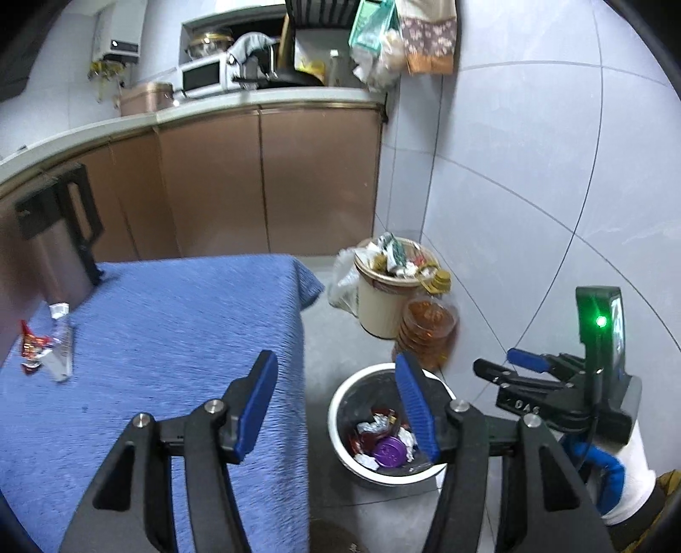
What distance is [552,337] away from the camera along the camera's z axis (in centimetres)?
33.9

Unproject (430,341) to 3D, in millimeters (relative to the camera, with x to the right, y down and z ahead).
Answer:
(257, 151, 671)

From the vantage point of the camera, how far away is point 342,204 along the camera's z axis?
3.395 feet

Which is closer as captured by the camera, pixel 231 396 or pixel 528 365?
pixel 231 396

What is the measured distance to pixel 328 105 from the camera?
0.784 metres

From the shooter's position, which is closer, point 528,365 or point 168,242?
point 528,365

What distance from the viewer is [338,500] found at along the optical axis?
0.469 meters

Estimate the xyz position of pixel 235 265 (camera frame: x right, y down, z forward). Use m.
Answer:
(-0.170, -0.035, 0.415)

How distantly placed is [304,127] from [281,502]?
3.335 feet

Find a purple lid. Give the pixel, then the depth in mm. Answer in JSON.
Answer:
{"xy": [390, 451], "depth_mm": 477}

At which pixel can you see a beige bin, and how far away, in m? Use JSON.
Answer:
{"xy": [383, 306], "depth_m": 0.802}

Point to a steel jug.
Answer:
(55,246)

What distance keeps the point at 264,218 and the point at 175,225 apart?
0.426 m

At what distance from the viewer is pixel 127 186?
63.1 cm

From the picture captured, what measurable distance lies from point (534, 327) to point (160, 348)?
608mm

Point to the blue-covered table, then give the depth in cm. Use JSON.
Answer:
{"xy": [170, 340], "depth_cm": 27.6}

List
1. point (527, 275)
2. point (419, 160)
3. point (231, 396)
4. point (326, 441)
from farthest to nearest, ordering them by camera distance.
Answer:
1. point (419, 160)
2. point (326, 441)
3. point (527, 275)
4. point (231, 396)

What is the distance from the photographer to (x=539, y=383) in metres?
0.152

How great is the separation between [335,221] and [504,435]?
106.6 centimetres

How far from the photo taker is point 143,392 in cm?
21.1

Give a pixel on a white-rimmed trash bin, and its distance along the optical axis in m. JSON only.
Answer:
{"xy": [340, 408], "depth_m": 0.439}

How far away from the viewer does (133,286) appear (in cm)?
36.1
